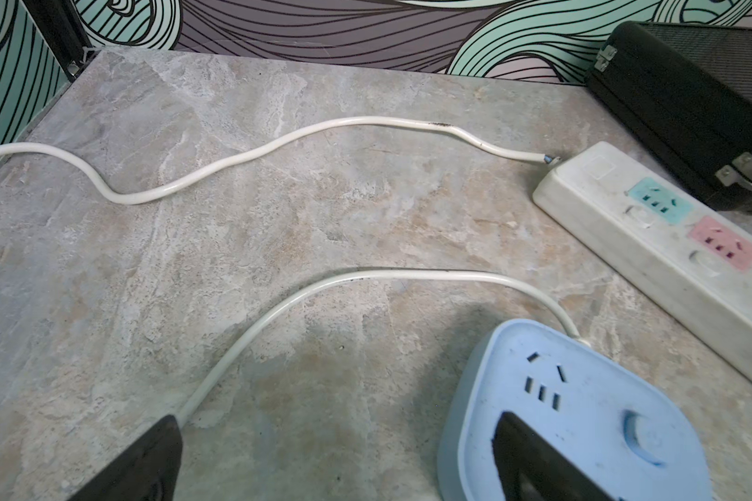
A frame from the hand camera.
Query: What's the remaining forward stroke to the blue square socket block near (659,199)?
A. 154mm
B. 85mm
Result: A
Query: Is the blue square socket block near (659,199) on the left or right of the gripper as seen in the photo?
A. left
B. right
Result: B
